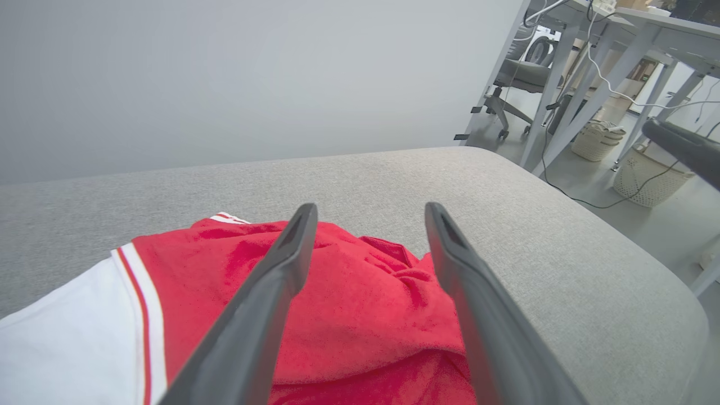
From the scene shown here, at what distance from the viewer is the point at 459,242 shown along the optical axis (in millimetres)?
84

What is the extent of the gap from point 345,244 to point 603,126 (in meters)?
3.298

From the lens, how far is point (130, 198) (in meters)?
0.289

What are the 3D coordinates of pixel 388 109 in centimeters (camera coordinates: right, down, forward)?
(7.6, -21.8, 71.7)

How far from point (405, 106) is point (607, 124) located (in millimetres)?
2878

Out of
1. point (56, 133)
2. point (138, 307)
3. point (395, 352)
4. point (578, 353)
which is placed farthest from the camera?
point (56, 133)

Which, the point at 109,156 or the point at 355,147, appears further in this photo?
the point at 355,147

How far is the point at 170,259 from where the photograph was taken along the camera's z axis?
21.7 cm

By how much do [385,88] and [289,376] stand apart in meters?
0.641

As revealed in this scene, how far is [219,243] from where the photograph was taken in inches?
8.72

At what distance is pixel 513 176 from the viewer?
1.789 feet

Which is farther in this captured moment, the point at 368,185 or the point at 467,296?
the point at 368,185

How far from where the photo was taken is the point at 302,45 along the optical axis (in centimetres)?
53.2

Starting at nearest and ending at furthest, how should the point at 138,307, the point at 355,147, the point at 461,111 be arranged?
the point at 138,307, the point at 355,147, the point at 461,111

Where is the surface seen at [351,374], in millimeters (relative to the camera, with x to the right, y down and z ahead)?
(-4, 99, 148)

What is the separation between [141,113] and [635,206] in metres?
2.922

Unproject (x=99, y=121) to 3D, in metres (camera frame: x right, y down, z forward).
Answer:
(-0.458, -0.126, 0.464)

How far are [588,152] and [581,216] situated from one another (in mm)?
2815

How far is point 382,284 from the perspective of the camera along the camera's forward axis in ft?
0.551

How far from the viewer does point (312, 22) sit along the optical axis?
51.5cm

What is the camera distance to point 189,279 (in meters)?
0.208

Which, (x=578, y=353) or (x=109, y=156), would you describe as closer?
(x=578, y=353)

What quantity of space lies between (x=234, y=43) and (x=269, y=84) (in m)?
0.094
